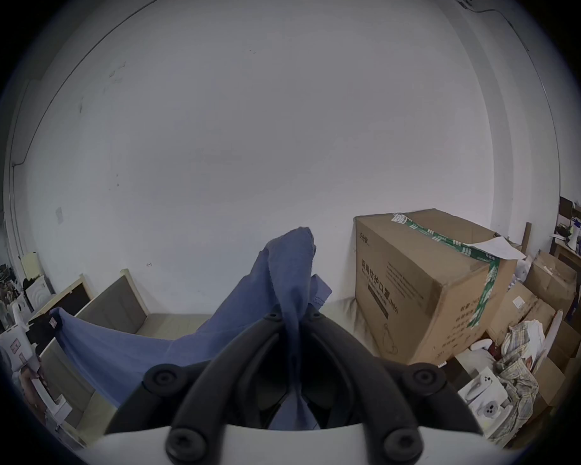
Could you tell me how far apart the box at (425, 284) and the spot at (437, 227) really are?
~41.1 centimetres

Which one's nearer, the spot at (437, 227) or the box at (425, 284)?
the box at (425, 284)

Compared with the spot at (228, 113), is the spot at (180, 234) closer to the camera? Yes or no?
no

